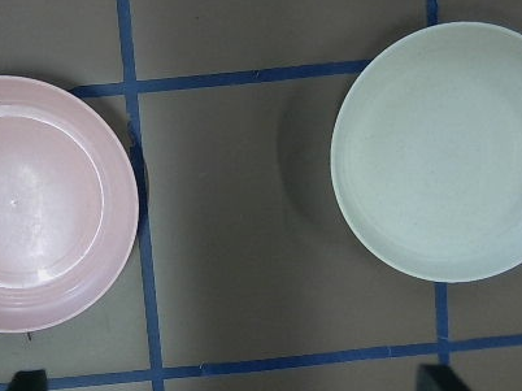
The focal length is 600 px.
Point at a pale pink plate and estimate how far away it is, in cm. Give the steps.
Pixel: (9, 189)
Endpoints: (7, 77), (7, 331)
Apparent size = 331 − 77 = 254 px
Physical size ≈ 20.5 cm
Distance = focal length × physical size ÷ apparent size = 600 × 20.5 ÷ 254 = 48.4 cm
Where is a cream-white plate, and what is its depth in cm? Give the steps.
Pixel: (459, 146)
Endpoints: (459, 22), (459, 281)
Apparent size = 281 − 22 = 259 px
Physical size ≈ 20.2 cm
Distance = focal length × physical size ÷ apparent size = 600 × 20.2 ÷ 259 = 46.8 cm
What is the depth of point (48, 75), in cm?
48.0
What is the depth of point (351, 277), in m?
0.501
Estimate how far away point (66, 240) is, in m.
0.493
